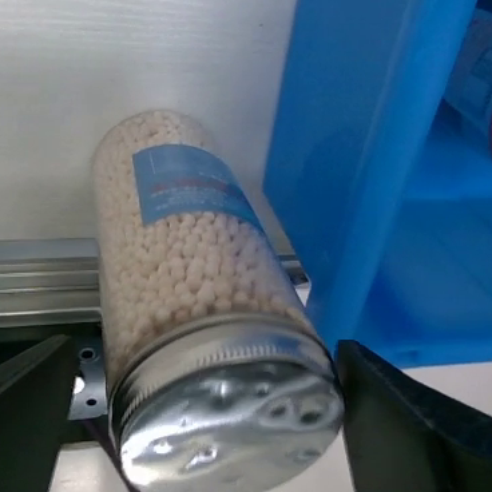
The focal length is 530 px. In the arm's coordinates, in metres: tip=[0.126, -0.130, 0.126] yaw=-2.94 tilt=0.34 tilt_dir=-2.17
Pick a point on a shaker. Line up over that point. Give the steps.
Shaker: at (205, 353)
Spot straight below the gripper: (202, 350)
Gap right in the image ≈ -0.004 m
Gap up in the image ≈ 0.025 m
Image right, in the arm's axes = (cos(yaw), sin(yaw)) = (cos(-2.94), sin(-2.94)) = (-0.980, -0.200)
Image up, in the arm's axes = (-sin(yaw), cos(yaw)) = (0.200, -0.980)
Move = gap right · image right + gap up · image up = -0.004 · (-0.980, -0.200) + 0.025 · (0.200, -0.980) = (0.009, -0.024) m
Goal = tip + move = (0.126, -0.130) + (0.009, -0.024) = (0.135, -0.154) m
Distance to move = √(0.009² + (-0.024)²) = 0.026 m
Lined up before the move (within 0.02 m)? 0.026 ≥ 0.02, so no
